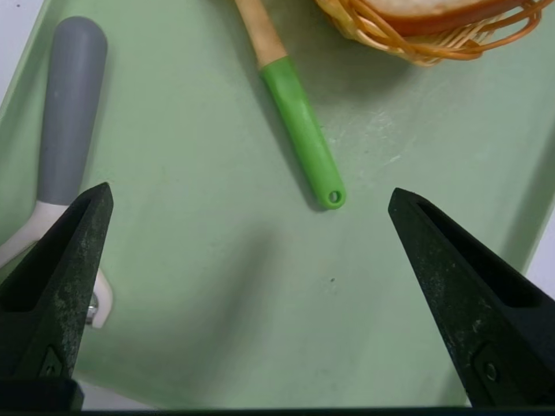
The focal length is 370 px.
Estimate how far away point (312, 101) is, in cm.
19.0
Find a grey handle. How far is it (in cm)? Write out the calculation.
Position in the image: (80, 42)
Endpoints: (44, 106), (95, 115)
Apparent size = √((95 − 44)² + (115 − 106)²) = 52 px
Physical size ≈ 2.2 cm
Distance from the camera = focal length × physical size / apparent size = 370 × 2.2 / 52 = 15.7 cm
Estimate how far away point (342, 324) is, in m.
0.195
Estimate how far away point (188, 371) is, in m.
0.192
